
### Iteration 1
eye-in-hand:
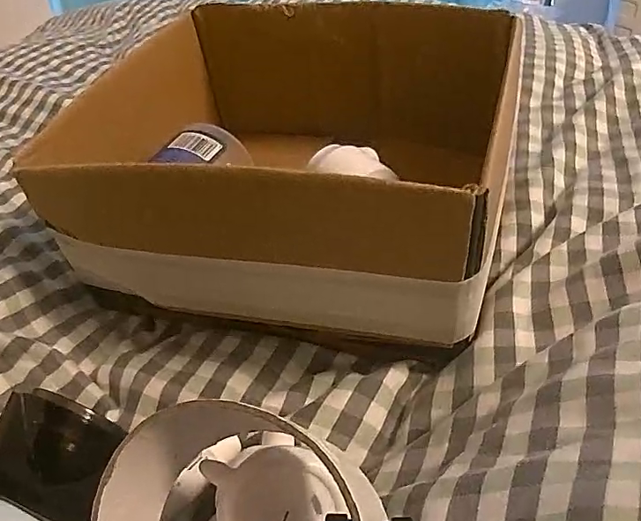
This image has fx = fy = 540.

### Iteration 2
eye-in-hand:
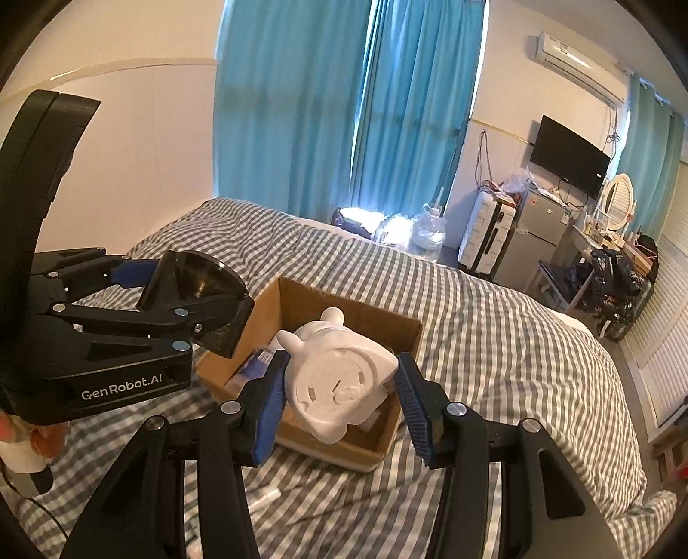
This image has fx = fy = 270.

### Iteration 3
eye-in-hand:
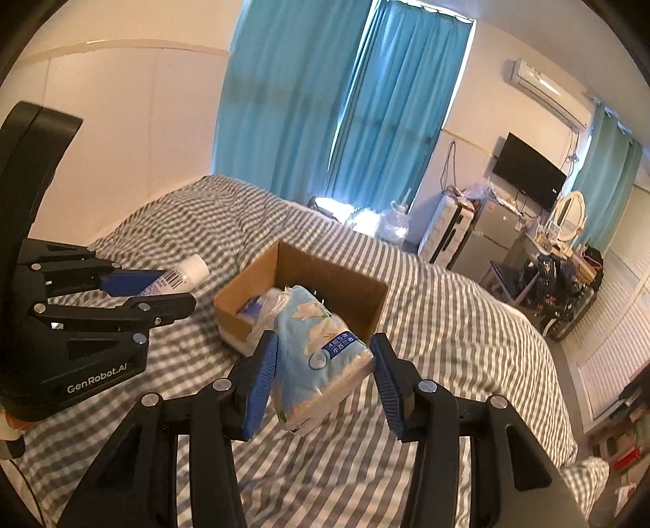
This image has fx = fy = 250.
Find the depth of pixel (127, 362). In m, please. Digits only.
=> 0.074
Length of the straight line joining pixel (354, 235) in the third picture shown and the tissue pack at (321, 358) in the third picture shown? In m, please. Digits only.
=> 0.619
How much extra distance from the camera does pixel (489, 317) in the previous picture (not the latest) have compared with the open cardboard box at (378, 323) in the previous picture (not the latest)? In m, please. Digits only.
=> 0.074
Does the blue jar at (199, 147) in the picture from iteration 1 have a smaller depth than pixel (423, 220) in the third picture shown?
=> Yep
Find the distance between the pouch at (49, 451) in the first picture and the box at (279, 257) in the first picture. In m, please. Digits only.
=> 0.124
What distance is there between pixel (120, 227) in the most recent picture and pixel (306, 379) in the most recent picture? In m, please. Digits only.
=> 0.731
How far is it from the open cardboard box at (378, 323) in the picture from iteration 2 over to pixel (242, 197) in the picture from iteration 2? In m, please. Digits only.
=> 1.106
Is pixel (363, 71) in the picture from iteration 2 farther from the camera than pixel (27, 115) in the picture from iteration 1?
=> Yep
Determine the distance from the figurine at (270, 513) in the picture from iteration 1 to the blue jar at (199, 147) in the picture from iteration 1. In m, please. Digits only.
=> 0.225
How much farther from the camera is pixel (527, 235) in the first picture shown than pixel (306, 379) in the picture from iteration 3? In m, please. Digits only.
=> 0.201
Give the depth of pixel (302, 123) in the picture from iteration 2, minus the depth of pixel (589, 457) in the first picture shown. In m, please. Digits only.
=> 1.219
